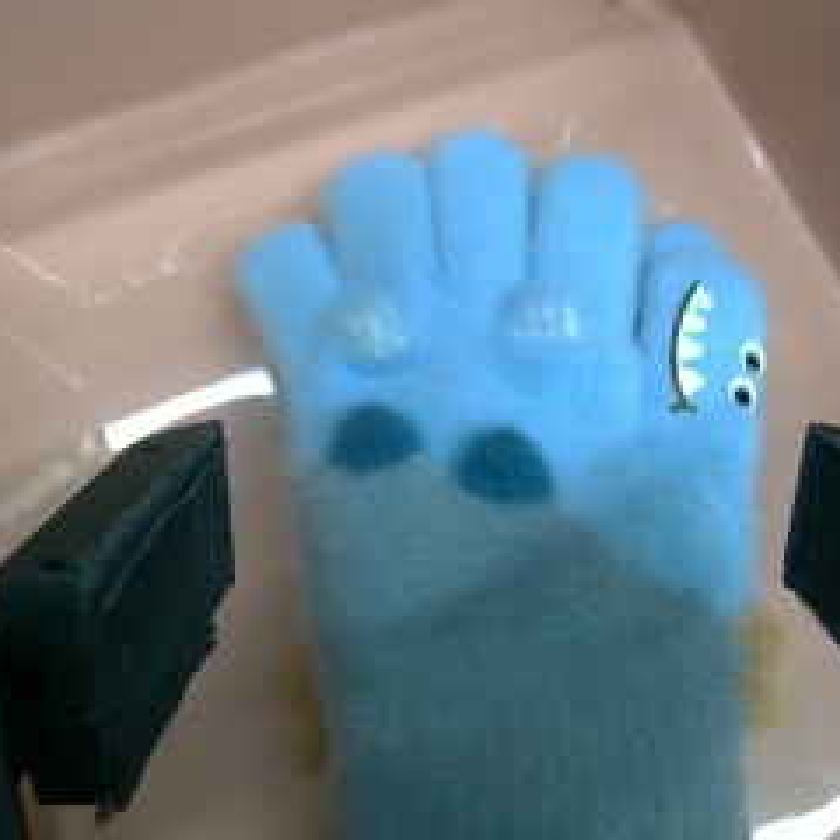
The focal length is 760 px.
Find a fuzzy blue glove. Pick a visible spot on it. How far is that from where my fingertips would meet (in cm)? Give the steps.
Where the fingertips would meet: pixel (509, 470), depth ≈ 11.4 cm
Fuzzy blue glove: pixel (509, 351), depth ≈ 13.7 cm
Ahead = object depth − fingertip depth = 13.7 − 11.4 = 2.3 cm
Right of the fingertips ≈ 0.2 cm
Down from the fingertips ≈ -2.0 cm
Distance = √(ahead² + right² + down²) = √(2.3² + 0.2² + (-2.0)²) = 3.1 cm
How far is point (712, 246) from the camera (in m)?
0.151
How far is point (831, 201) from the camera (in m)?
0.158
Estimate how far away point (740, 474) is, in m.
0.132
